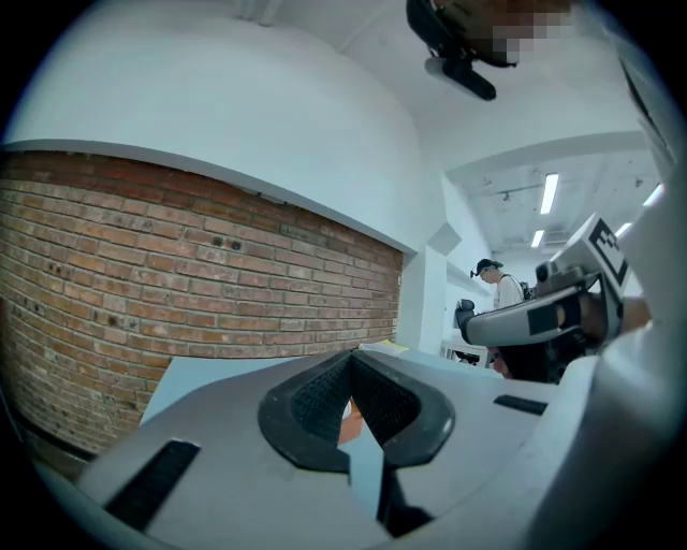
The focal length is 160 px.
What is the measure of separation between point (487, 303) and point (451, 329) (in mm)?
3832

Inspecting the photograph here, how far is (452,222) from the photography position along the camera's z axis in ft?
3.302

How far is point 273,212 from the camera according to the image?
2.054 ft

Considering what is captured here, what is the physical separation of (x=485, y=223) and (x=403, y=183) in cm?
358.2

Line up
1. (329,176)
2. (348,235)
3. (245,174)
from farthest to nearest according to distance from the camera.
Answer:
(348,235) → (329,176) → (245,174)

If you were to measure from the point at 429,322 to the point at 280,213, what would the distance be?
1.138 m

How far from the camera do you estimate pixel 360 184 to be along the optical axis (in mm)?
750

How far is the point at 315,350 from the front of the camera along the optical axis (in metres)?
0.724

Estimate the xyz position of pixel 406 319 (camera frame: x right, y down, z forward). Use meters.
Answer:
(0.415, 0.325, 1.071)

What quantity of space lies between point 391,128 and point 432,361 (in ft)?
5.331

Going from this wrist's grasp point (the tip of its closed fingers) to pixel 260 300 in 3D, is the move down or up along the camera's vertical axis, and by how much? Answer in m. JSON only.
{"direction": "down", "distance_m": 0.054}

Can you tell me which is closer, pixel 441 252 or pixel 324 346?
pixel 324 346

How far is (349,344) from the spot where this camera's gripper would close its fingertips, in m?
0.816

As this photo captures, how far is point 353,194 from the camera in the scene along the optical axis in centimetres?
72.3

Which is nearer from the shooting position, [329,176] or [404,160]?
[329,176]

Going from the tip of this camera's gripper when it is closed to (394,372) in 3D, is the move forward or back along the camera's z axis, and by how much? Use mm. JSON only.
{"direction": "back", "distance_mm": 32}

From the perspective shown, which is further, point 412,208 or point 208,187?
point 412,208

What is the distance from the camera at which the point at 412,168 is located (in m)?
1.112

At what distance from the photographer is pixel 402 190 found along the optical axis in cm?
97.7

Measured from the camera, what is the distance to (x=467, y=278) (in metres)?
2.054

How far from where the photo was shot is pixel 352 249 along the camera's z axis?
0.887 m

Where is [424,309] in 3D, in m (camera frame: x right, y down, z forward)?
(0.518, 0.246, 1.007)

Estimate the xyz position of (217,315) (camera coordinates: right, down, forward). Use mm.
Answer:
(-468, 153, 487)

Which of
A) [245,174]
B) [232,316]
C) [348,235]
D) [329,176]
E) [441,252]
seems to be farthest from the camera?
[441,252]

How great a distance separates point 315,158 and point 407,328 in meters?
1.123

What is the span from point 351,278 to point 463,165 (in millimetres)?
1224

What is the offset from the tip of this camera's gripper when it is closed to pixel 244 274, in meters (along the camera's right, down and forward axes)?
(-0.397, -0.048, 0.446)
